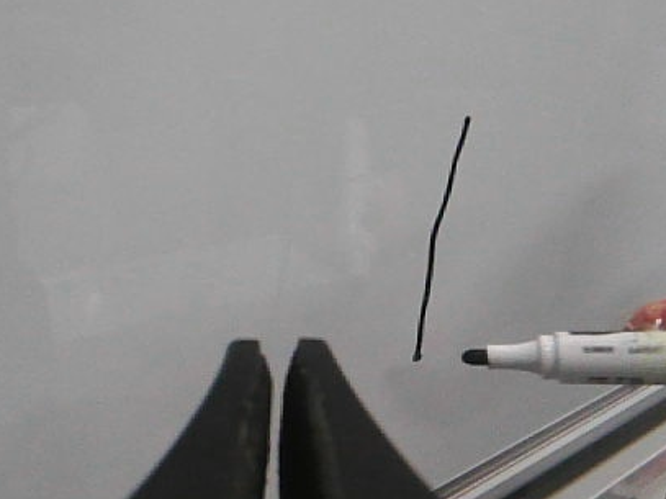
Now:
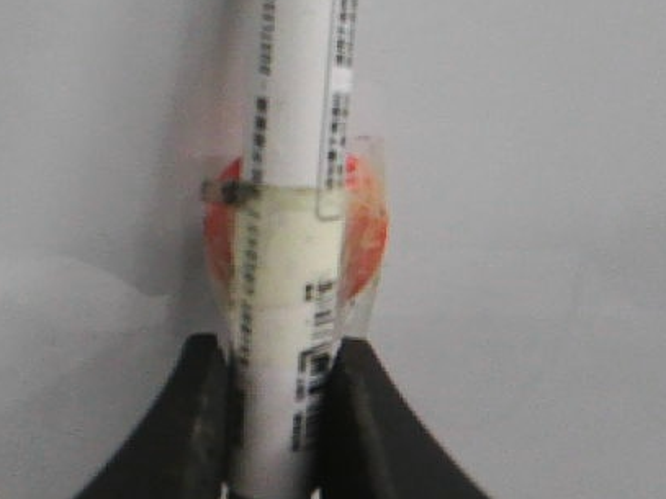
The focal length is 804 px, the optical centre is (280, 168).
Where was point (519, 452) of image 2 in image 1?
hidden
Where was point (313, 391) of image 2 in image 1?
moved
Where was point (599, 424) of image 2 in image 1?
hidden
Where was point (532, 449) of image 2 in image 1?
hidden
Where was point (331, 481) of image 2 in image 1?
on the gripper
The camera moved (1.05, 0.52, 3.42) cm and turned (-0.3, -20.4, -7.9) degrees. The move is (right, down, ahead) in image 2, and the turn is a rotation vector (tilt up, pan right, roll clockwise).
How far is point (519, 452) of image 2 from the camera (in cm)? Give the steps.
In image 1: hidden, so can't triangulate
Depth by eye ≈ 17.5 cm
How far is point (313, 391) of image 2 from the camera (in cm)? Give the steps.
In image 1: it moved, so can't triangulate
Depth by eye ≈ 10.6 cm
